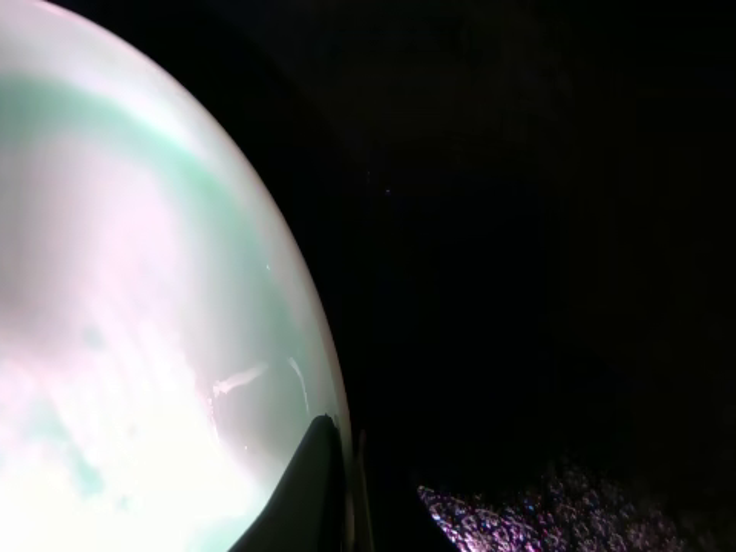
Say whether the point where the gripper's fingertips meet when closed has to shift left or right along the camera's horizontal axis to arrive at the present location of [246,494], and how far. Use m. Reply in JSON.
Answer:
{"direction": "left", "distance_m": 0.020}

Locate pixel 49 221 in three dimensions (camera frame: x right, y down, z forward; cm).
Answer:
(-7.2, -1.2, 10.8)

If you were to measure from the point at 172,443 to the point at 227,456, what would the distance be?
0.014 meters

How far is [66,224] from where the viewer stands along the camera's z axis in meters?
0.107

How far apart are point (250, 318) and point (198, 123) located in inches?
1.61

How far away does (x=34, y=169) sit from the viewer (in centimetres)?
10.8

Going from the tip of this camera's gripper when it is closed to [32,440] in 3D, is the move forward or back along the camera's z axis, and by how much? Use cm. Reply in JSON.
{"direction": "forward", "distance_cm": 2.1}

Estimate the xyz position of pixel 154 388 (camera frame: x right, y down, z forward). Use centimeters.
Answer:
(-4.7, 2.5, 10.7)

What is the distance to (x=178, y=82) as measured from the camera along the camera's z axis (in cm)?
10.2

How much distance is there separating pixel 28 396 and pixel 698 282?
0.144 meters

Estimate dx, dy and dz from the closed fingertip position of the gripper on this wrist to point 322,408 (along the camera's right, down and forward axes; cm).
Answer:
(-0.3, -0.8, 0.4)

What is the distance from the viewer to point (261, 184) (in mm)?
99

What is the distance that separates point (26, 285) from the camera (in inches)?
4.38

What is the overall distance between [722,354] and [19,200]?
14.6 cm

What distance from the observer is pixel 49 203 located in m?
0.108

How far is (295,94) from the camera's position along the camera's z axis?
9.8cm

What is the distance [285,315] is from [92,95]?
2.47 inches

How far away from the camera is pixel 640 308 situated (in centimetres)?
9.0

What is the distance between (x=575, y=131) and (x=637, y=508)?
6.9 centimetres

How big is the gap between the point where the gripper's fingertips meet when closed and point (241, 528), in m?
0.032

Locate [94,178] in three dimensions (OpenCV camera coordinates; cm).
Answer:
(-6.0, -2.1, 10.5)

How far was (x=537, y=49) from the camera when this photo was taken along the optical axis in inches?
3.54
